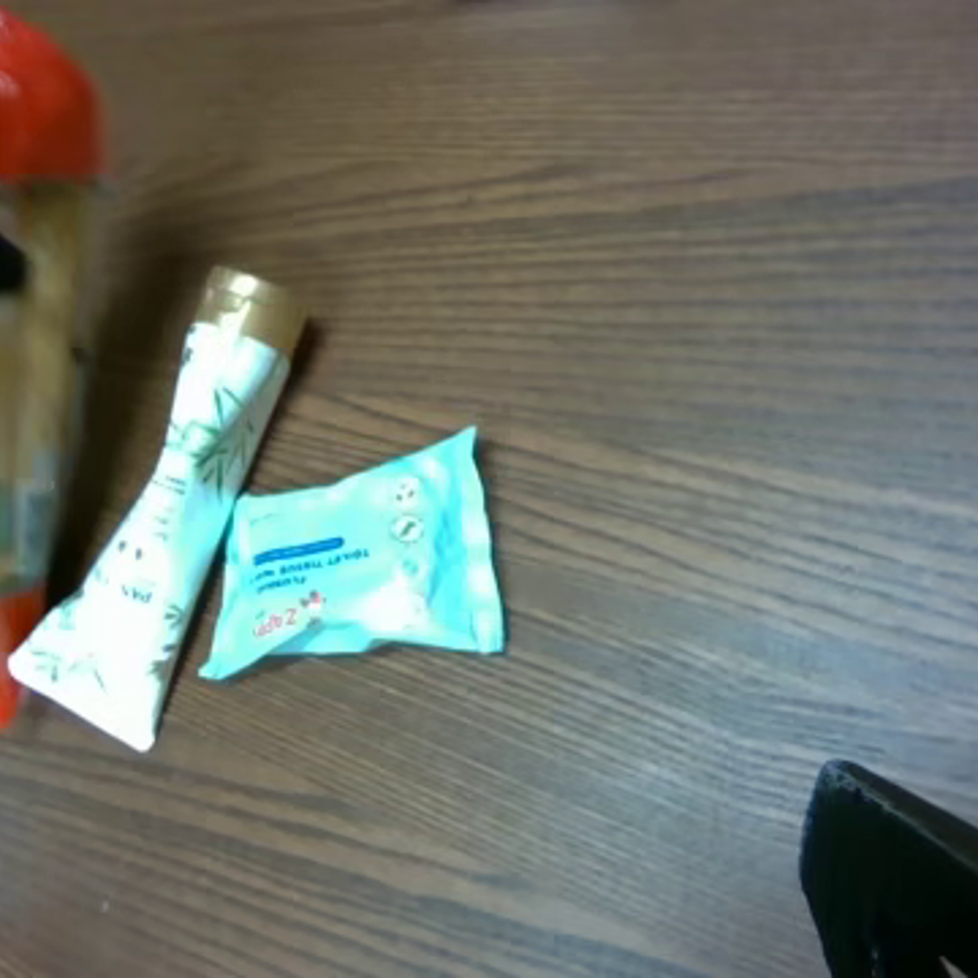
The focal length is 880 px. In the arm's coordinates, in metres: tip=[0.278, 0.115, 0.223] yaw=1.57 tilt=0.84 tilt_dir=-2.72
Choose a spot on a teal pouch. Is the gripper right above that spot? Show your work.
Teal pouch: pixel (359, 555)
Spot straight below the gripper: (660, 784)
Gap right in the image ≈ -0.102 m
Gap up in the image ≈ 0.084 m
Image right, in the arm's axes = (cos(yaw), sin(yaw)) = (cos(1.57), sin(1.57)) = (0.001, 1.000)
Image up, in the arm's axes = (-sin(yaw), cos(yaw)) = (-1.000, 0.001)
Move = gap right * image right + gap up * image up = -0.102 * (0.001, 1.000) + 0.084 * (-1.000, 0.001) = (-0.084, -0.102) m
Goal = tip + move = (0.278, 0.115) + (-0.084, -0.102) = (0.194, 0.013) m
Distance to move = sqrt((-0.084)^2 + (-0.102)^2) = 0.132 m
Lined up (within 0.02 m)? 0.132 >= 0.02, so no
